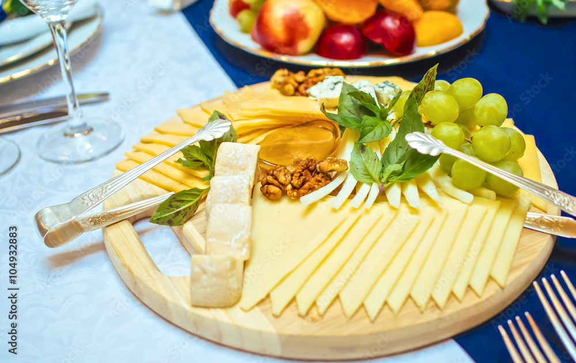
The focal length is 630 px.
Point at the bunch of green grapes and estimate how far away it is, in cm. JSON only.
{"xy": [482, 137], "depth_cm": 41.4}
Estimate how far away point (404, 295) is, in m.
0.37
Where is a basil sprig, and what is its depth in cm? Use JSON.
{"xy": [193, 195], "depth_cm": 44.1}
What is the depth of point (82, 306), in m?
0.40
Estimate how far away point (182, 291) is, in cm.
38.5
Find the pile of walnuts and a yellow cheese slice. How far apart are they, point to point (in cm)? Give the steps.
Pile of walnuts: at (300, 178), depth ~ 44.3 cm
Yellow cheese slice: at (283, 241), depth ~ 40.6 cm
Offset in the image plane ~ 4.2 cm
Depth offset = 44.3 - 40.6 = 3.7 cm
Distance = sqrt(offset in the image plane**2 + depth offset**2) = sqrt(4.2**2 + 3.7**2) = 5.6 cm
